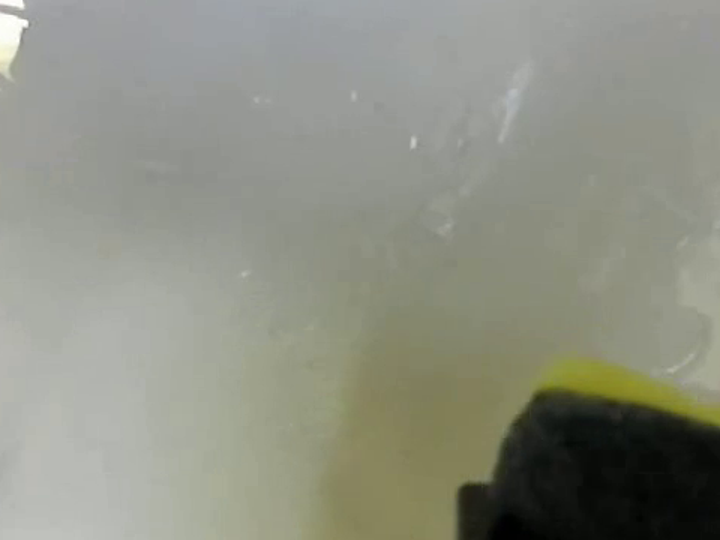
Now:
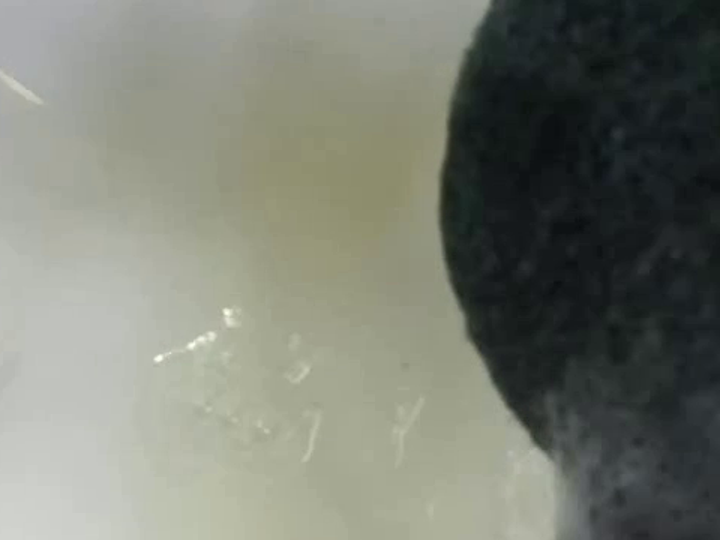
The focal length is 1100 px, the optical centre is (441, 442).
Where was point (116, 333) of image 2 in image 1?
[114, 423]
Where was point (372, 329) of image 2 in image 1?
[375, 416]
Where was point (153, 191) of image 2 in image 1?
[151, 280]
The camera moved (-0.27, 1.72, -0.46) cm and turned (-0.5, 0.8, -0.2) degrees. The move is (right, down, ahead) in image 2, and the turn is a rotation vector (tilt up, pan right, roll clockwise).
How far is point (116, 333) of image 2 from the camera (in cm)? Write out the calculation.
In image 1: (114, 423)
Lens distortion: small
With the camera's turn undone = (114, 423) rotated by (0.5, -0.8, 0.2) degrees = (97, 412)
Parallax in y = 412 - 333 = 79 px
Pixels from centre = 412 - 442 = -30 px
Depth = (focal length × move down - pixels from centre × move ahead) / parallax = (1100 × 1.72 - (-30) × (-0.46)) / 79 = (1892 - 13.8) / 79 = 1878.2 / 79 = 23.8 cm
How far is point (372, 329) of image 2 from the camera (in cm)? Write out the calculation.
In image 1: (375, 416)
Lens distortion: small
With the camera's turn undone = (375, 416) rotated by (0.5, -0.8, 0.2) degrees = (360, 406)
Parallax in y = 406 - 329 = 77 px
Pixels from centre = 406 - 442 = -36 px
Depth = (focal length × move down - pixels from centre × move ahead) / parallax = (1100 × 1.72 - (-36) × (-0.46)) / 77 = (1892 - 16.56) / 77 = 1875.44 / 77 = 24.4 cm
